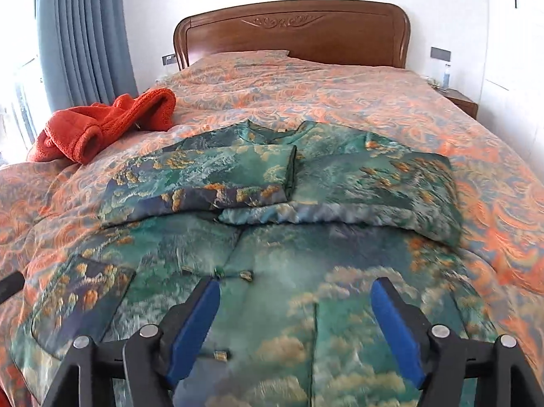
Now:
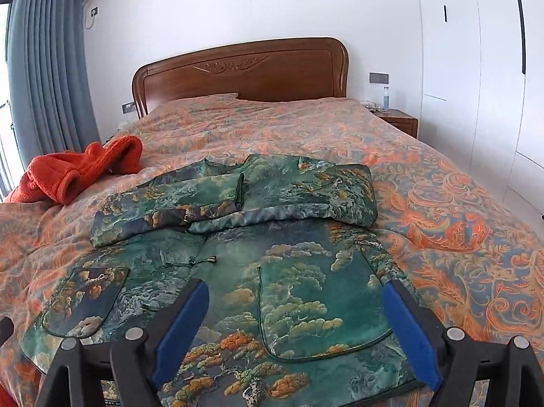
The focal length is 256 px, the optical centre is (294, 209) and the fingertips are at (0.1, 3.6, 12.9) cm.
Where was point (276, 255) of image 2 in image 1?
[340, 286]
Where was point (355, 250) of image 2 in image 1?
[444, 289]
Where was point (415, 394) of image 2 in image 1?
out of view
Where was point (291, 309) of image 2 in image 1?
[357, 381]
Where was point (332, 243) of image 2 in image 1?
[416, 273]
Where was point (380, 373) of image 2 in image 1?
out of view
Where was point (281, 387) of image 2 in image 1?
out of view
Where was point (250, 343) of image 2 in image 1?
out of view
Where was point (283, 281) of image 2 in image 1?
[349, 334]
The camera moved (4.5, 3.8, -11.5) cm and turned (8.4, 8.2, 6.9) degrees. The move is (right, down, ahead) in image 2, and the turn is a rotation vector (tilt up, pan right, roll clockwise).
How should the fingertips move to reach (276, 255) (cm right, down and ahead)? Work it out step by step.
In image 1: (340, 286)
Lens distortion: small
Corrected for the turn = (340, 286) rotated by (-8.4, -8.2, -6.9) degrees = (316, 323)
Disparity in y = 323 − 255 = 68 px
Pixels from centre = 323 − 209 = 114 px
Depth = (focal length × move down − pixels from centre × move ahead) / disparity = (256 × 3.8 − 114 × (-11.5)) / 68 = (972.8 − (-1311)) / 68 = 2283.8 / 68 = 33.6 cm
Right of the camera ≈ -2.4 cm
Down from the camera ≈ 6.2 cm
From the fingertips = (right, down, depth) − fingertips = (-2.4, 6.2, 33.6) − (0.1, 3.6, 12.9) = (-2.5, 2.6, 20.7) cm
Is that point where the fingertips would close? no
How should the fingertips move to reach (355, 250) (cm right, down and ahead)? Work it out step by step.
In image 1: (444, 289)
Lens distortion: too large to triangulate
Depth ≈ 32.9 cm
Right of the camera ≈ 8.0 cm
Down from the camera ≈ 5.4 cm
From the fingertips = (right, down, depth) − fingertips = (8.0, 5.4, 32.9) − (0.1, 3.6, 12.9) = (7.9, 1.8, 20.0) cm
Is that point where the fingertips would close? no
